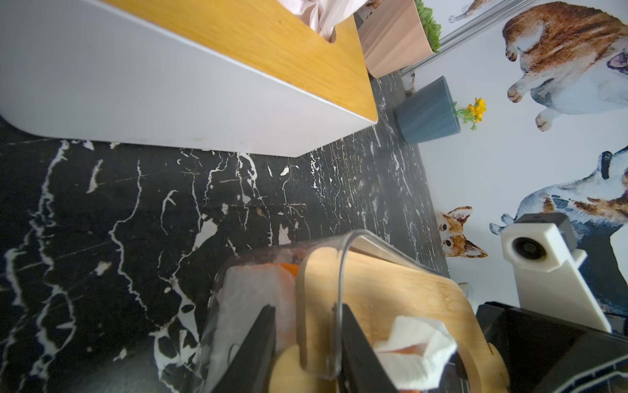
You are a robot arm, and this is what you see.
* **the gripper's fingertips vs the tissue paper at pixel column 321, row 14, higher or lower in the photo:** lower
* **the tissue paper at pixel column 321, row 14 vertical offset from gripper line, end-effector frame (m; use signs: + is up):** 0.12
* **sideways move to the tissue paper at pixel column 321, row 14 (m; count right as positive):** 0.01
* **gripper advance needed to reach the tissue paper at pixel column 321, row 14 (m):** 0.13
